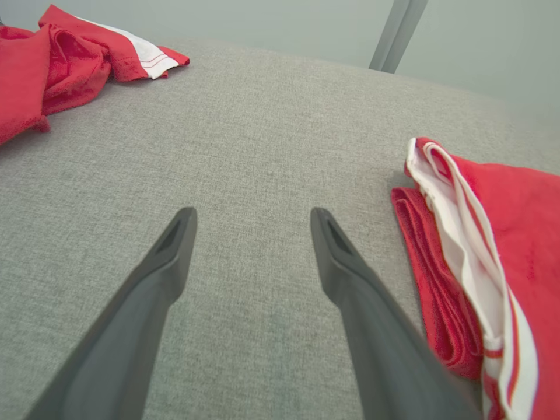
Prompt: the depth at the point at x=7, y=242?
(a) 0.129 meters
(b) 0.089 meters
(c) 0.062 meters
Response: a

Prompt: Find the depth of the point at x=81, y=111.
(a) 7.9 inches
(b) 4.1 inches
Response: a

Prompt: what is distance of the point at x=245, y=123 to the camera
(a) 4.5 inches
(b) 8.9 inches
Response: b

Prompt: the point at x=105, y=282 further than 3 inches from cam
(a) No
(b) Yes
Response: b

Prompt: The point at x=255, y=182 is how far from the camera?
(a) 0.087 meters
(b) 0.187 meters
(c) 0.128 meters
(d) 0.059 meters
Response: b

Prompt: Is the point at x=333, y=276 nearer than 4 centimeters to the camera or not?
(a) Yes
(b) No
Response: b

